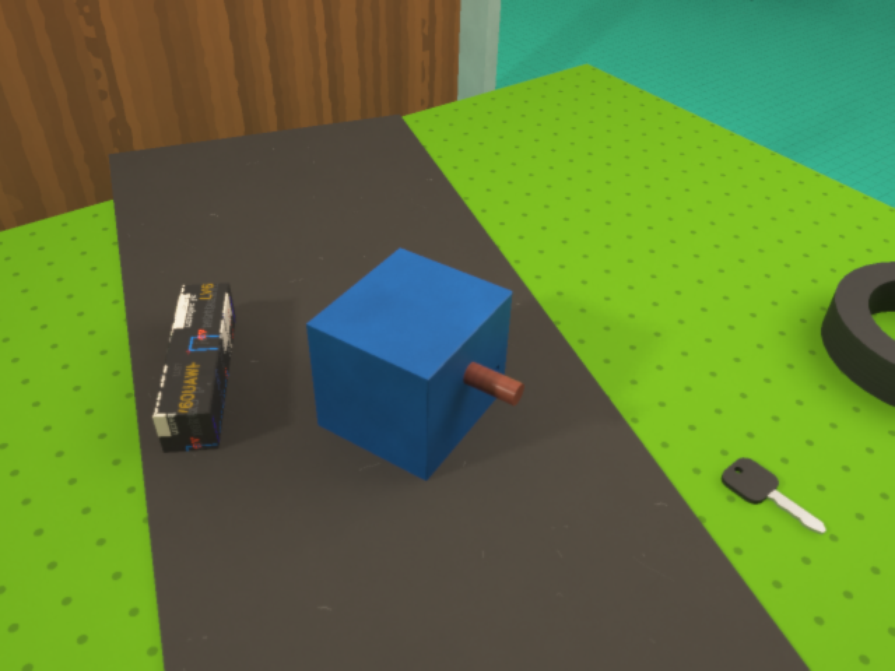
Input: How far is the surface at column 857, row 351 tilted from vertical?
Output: approximately 0 deg
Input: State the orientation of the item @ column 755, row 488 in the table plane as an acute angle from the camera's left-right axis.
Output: approximately 50 deg
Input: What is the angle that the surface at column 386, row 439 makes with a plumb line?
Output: approximately 0 deg
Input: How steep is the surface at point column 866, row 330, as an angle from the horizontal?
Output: approximately 0 deg
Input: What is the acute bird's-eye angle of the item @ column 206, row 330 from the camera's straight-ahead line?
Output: approximately 8 deg
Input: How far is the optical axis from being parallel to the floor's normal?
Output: approximately 50 deg
